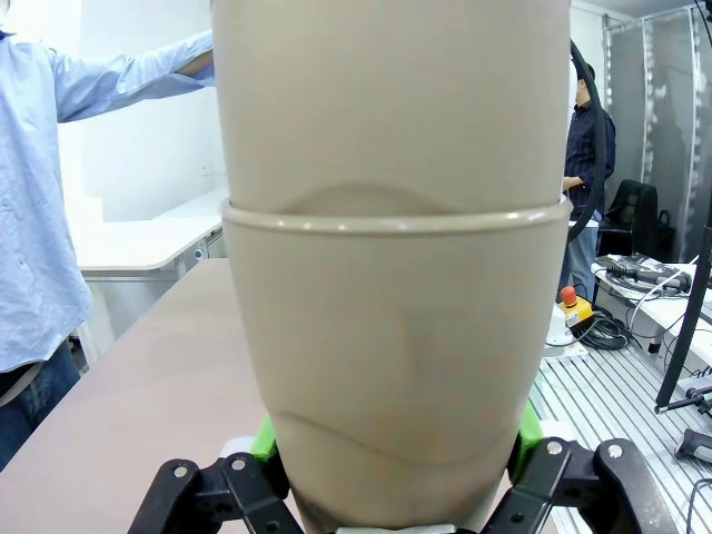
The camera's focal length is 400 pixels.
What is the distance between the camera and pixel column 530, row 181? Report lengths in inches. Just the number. 2.4
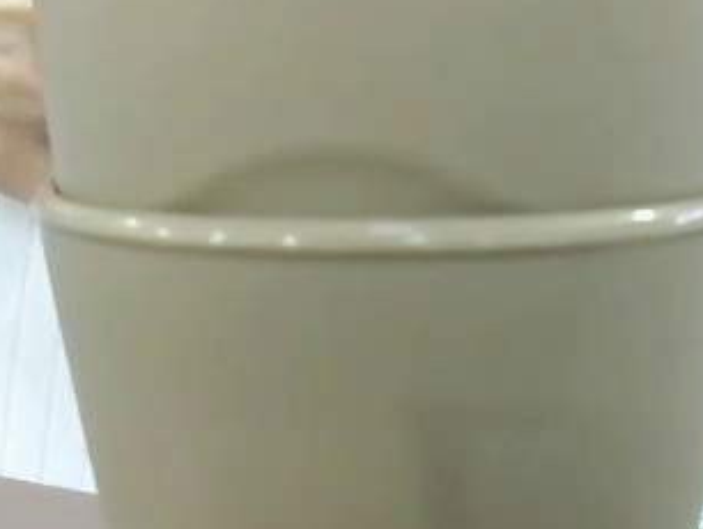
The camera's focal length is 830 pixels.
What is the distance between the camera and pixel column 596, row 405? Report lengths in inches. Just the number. 2.6
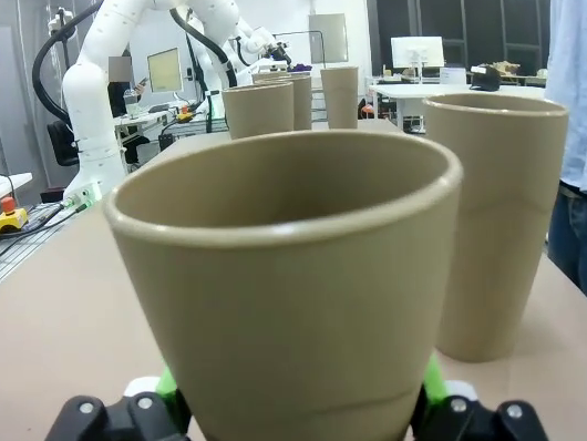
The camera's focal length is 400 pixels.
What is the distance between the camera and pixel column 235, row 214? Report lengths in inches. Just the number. 4.5
